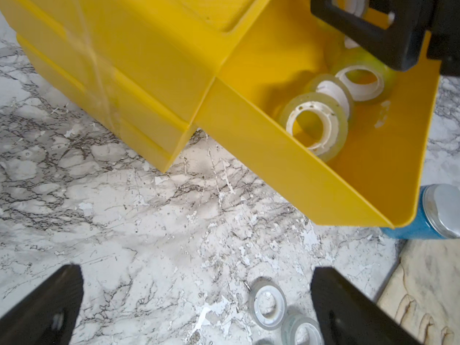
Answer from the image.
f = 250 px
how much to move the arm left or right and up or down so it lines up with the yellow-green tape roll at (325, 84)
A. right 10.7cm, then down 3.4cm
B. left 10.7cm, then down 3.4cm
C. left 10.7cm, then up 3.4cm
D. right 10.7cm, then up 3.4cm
D
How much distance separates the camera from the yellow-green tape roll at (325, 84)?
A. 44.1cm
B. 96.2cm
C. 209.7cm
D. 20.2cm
D
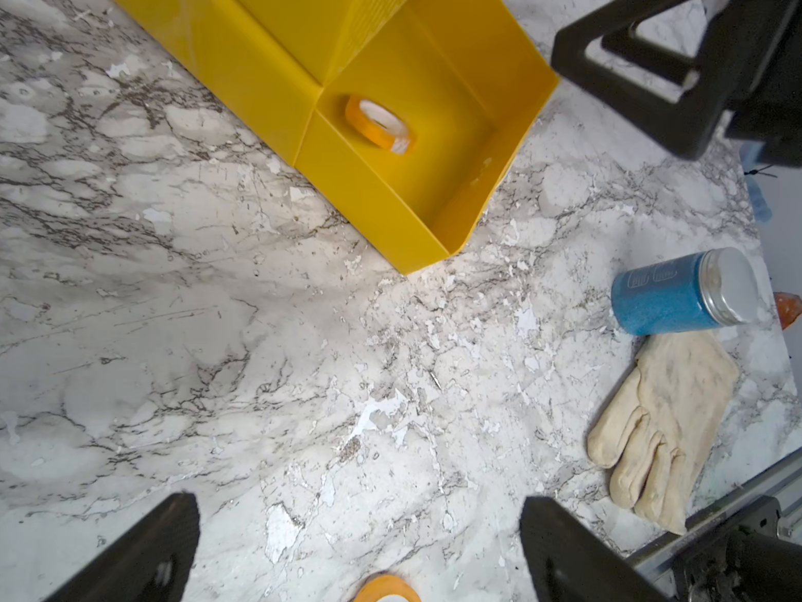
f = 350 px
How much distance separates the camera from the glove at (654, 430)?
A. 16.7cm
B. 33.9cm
B
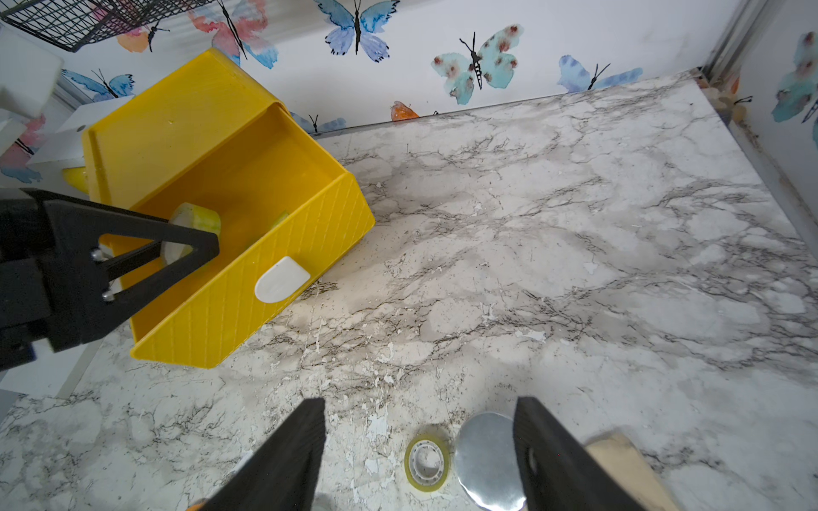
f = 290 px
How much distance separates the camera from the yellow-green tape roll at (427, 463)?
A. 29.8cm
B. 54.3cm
A
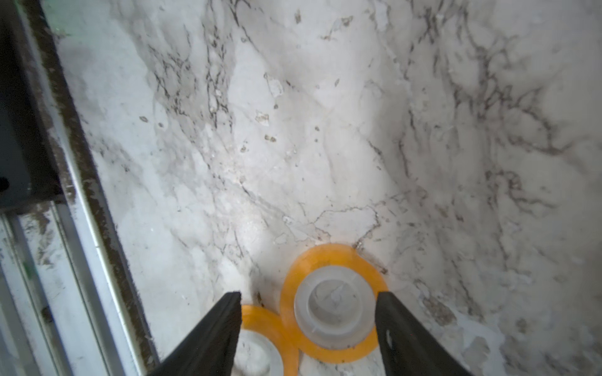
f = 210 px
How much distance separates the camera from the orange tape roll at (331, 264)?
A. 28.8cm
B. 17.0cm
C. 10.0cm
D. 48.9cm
C
